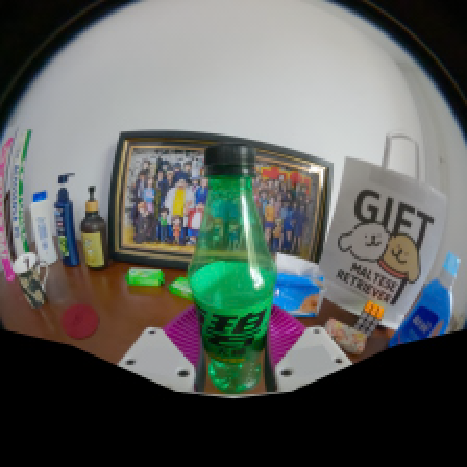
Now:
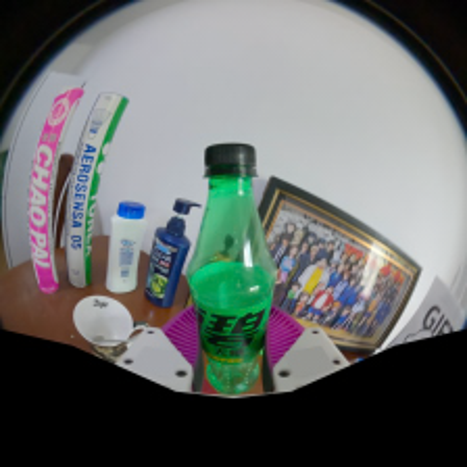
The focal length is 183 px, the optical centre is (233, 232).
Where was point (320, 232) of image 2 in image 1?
[173, 158]
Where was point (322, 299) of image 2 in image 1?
[196, 218]
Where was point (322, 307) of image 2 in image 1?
[201, 226]
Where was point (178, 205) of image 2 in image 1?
[60, 178]
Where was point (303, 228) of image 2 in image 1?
[156, 161]
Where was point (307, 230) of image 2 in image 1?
[160, 161]
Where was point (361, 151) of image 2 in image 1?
[209, 81]
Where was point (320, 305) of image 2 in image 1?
[197, 225]
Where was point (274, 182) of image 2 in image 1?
[123, 136]
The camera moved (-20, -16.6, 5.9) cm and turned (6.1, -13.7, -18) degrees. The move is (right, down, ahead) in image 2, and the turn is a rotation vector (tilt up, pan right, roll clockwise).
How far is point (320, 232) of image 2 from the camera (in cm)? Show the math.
In image 1: (173, 158)
Lens distortion: too large to triangulate
Depth by eye ≈ 40.5 cm
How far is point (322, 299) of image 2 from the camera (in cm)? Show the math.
In image 1: (196, 218)
Lens distortion: too large to triangulate
Depth by eye ≈ 40.2 cm
